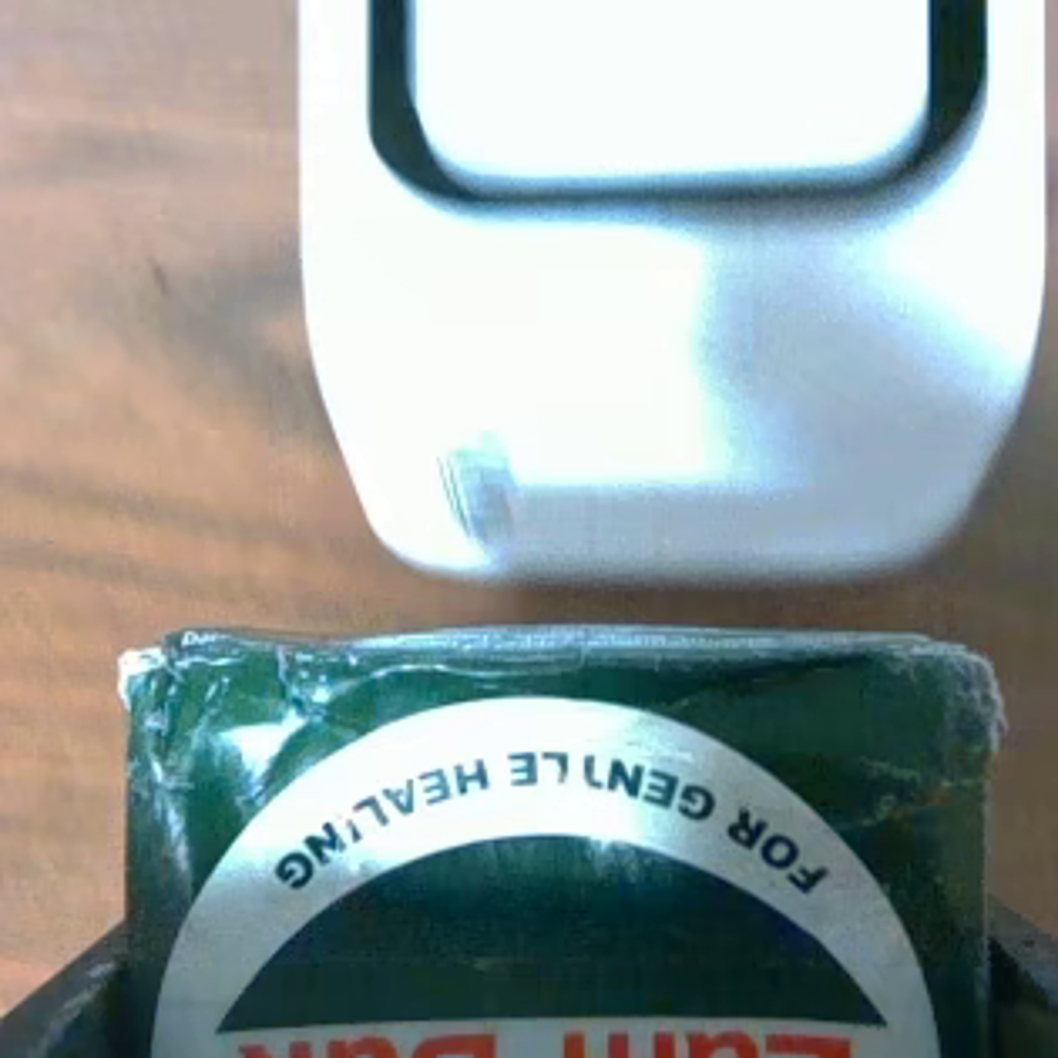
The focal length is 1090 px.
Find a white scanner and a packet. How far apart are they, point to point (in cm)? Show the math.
White scanner: pixel (676, 206), depth ≈ 12.6 cm
Packet: pixel (555, 871), depth ≈ 7.8 cm
Difference in the image plane ≈ 6.7 cm
Depth difference = 12.6 − 7.8 = 4.8 cm
Distance = √(difference in the image plane² + depth difference²) = √(6.7² + 4.8²) = 8.2 cm
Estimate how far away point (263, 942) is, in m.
0.079
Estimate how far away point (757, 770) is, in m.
0.078
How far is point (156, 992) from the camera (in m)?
0.079
